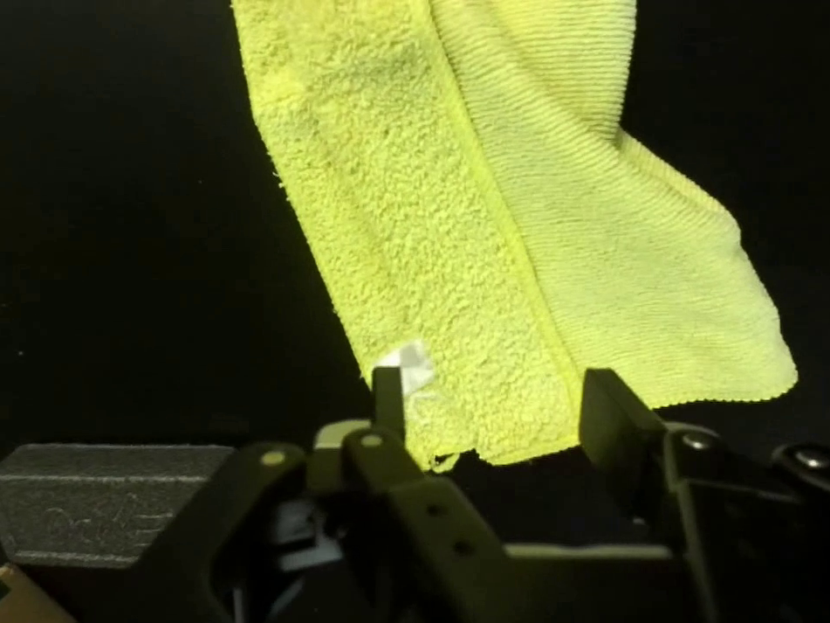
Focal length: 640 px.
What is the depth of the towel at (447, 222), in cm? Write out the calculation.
Actual size ≈ 12.1 cm
Endpoints: (322, 276), (637, 141)
Size in the image = √((637 − 322)² + (276 − 141)²) = 343 px
Distance from the camera = focal length × actual size ÷ size in the image = 640 × 12.1 ÷ 343 = 22.6 cm
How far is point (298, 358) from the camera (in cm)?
28.0
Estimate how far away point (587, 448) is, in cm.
16.4
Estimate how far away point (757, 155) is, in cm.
21.1
